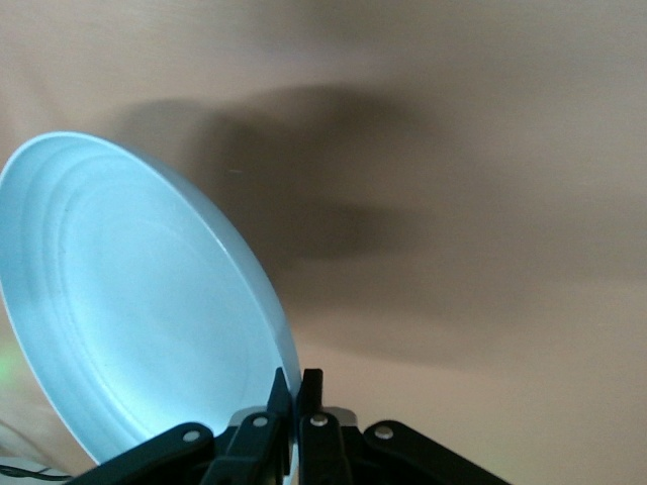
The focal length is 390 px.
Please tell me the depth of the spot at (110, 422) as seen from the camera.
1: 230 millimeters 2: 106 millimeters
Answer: 1
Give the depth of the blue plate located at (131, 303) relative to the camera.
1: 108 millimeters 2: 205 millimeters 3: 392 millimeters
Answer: 2
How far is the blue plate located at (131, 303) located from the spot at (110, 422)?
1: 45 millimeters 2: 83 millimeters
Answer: 2
